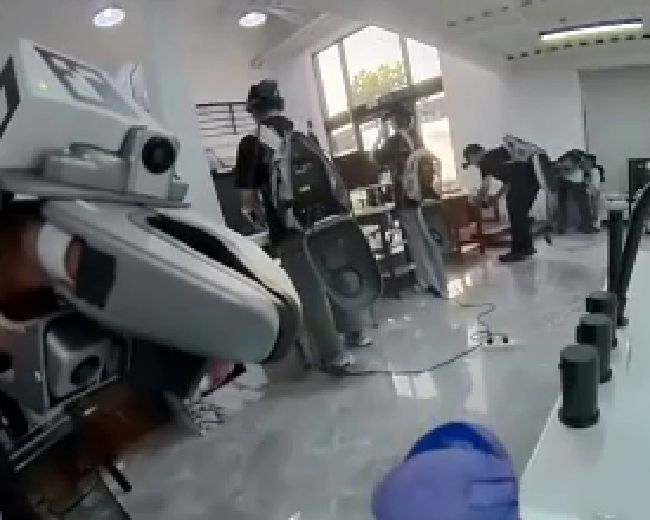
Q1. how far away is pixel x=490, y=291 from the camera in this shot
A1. I'd say 106.8 inches.

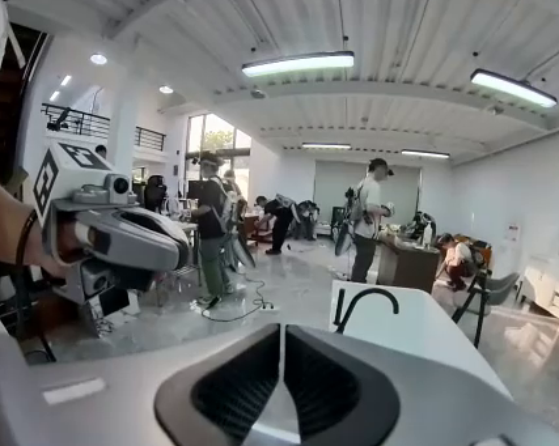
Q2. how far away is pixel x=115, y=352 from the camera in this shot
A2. I'd say 43.1 inches.

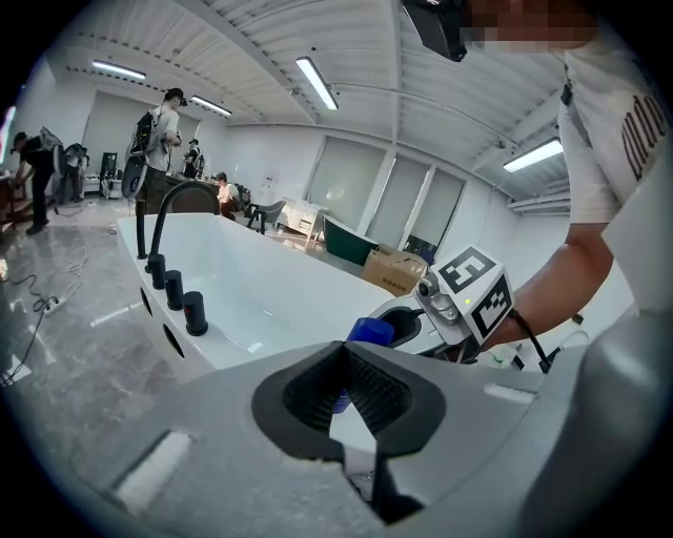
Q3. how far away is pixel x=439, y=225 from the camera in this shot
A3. I'd say 129.5 inches.

